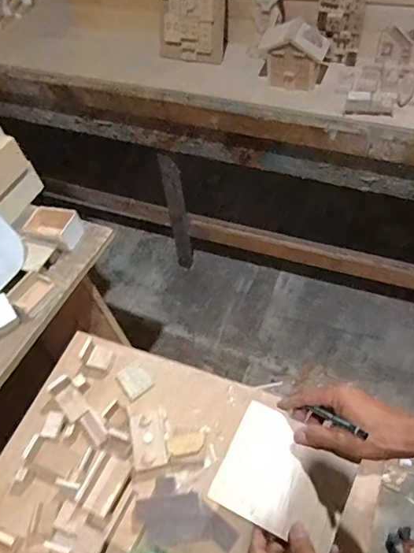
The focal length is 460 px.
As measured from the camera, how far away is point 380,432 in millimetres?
467

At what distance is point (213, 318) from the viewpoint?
1695 millimetres

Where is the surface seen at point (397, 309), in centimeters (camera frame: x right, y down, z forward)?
(68.4, 11.7, 164.3)

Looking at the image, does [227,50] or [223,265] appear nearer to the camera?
[227,50]

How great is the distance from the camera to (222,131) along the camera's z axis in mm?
1296

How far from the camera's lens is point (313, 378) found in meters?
1.502

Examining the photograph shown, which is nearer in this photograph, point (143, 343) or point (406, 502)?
point (406, 502)

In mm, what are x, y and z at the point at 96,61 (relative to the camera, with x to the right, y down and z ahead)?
(-349, -681, 1485)

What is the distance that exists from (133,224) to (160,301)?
0.470m

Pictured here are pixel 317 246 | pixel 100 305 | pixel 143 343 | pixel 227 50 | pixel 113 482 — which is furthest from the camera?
pixel 143 343

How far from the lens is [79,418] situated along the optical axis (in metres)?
0.700

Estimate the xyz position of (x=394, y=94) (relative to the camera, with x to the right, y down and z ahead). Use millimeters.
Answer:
(465, -449, 1134)

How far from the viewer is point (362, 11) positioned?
1177mm

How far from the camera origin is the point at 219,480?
1.708ft

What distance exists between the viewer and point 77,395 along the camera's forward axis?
72.6 cm

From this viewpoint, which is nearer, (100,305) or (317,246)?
(100,305)

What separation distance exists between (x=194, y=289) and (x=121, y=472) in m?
1.211

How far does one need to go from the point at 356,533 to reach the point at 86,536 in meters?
0.344

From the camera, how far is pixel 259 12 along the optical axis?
1249 mm

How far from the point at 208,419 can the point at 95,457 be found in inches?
6.53

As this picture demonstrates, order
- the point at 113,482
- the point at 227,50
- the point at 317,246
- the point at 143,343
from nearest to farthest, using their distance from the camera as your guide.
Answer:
the point at 113,482 → the point at 227,50 → the point at 317,246 → the point at 143,343

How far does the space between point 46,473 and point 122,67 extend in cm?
119.3

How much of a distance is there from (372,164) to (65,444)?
3.058 feet
